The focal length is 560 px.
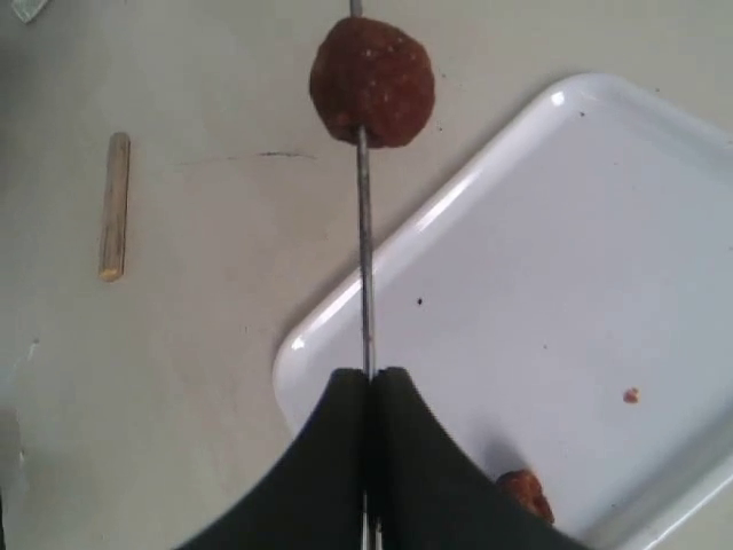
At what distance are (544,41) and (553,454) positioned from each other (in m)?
0.24

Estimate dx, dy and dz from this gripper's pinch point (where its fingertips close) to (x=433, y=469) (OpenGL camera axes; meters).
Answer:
(0.008, 0.004, 0.042)

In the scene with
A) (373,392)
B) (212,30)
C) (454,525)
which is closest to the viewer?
(454,525)

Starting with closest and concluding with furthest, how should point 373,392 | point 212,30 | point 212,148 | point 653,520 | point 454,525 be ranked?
1. point 454,525
2. point 373,392
3. point 653,520
4. point 212,148
5. point 212,30

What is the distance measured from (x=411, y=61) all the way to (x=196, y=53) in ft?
1.78

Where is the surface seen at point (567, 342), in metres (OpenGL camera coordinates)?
(0.094, -0.042, -0.262)

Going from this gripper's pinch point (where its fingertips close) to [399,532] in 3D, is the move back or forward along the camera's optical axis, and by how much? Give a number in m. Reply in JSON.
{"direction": "back", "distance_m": 0.053}

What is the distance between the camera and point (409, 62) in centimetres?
11.0

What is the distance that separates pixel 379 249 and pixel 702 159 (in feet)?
0.55

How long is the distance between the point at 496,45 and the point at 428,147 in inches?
3.17

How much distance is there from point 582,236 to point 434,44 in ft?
0.63

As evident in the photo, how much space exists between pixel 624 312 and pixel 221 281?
0.903 feet

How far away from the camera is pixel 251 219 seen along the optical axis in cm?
42.9

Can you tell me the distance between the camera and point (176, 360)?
0.41 meters

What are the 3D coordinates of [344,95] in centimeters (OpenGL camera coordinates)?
(-0.4, 3.0, -11.0)

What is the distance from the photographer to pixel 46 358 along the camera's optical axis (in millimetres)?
497

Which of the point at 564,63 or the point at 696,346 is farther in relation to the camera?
the point at 564,63

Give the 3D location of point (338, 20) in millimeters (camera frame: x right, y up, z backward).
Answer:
(-23, 195, -479)

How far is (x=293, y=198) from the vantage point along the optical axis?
41.2 centimetres

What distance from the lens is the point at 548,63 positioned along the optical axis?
340 millimetres

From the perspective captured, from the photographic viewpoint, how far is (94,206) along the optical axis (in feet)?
1.86

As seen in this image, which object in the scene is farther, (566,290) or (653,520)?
(566,290)

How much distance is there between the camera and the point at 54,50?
2.732 ft

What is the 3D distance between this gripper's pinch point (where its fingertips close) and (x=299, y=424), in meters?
0.21

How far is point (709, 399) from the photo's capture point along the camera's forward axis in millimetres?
224

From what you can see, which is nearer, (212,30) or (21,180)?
(212,30)

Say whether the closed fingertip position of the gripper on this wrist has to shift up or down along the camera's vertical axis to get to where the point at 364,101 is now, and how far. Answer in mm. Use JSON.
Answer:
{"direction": "up", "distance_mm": 63}
